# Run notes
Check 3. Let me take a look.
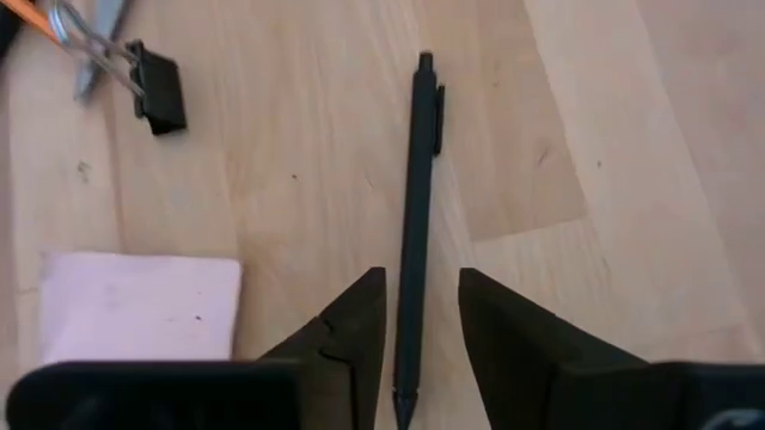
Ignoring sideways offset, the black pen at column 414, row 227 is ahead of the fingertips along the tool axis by 0.041 m.
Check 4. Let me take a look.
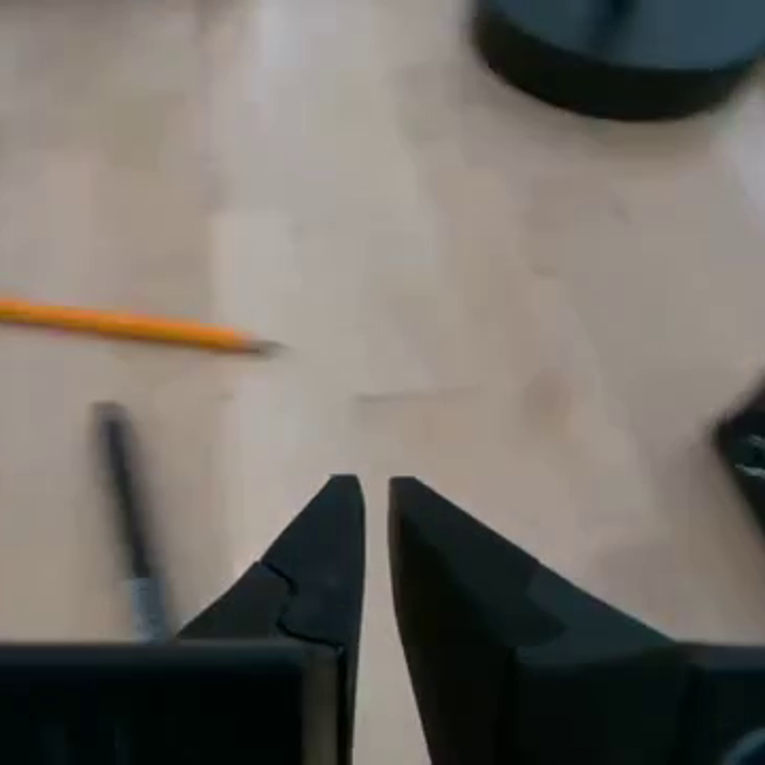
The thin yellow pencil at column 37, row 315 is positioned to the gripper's left.
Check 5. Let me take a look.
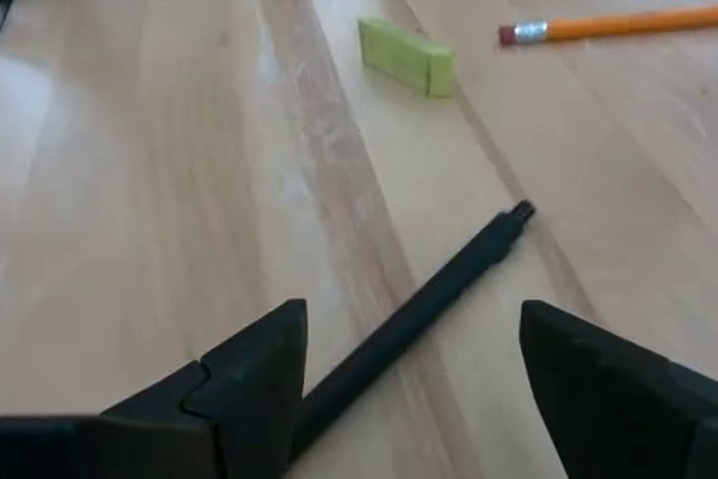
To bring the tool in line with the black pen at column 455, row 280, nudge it right.
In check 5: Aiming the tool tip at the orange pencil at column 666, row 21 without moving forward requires 0.119 m to the right and 0.069 m up.
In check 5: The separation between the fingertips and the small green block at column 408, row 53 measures 0.129 m.
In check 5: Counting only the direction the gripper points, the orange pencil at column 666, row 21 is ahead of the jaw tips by 0.134 m.
